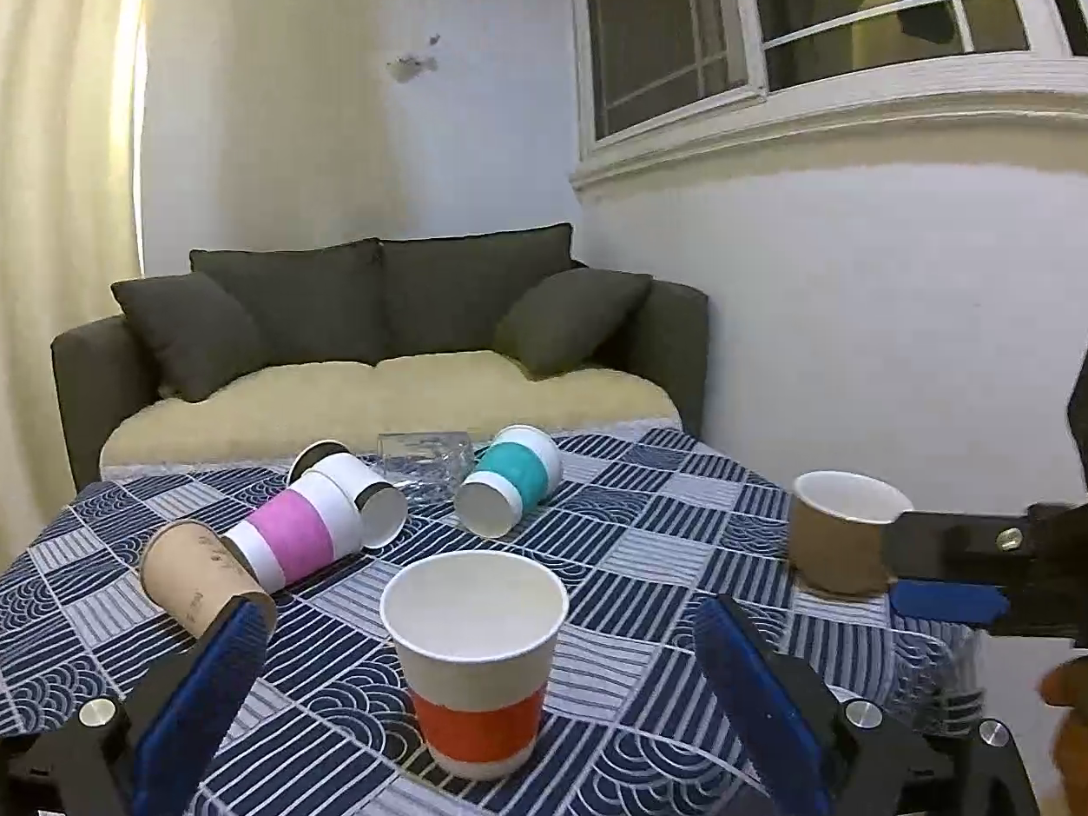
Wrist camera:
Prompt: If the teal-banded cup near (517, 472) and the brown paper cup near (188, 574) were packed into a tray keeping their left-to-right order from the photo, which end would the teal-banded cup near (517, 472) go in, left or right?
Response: Right

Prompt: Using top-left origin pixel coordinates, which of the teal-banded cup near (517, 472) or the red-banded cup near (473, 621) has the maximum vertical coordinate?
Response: The red-banded cup

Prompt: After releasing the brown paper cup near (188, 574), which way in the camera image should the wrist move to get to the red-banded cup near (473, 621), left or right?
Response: Right

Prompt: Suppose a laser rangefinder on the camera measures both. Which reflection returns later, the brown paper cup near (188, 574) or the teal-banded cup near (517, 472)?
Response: The teal-banded cup

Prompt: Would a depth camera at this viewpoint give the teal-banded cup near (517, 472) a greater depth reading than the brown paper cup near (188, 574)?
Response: Yes

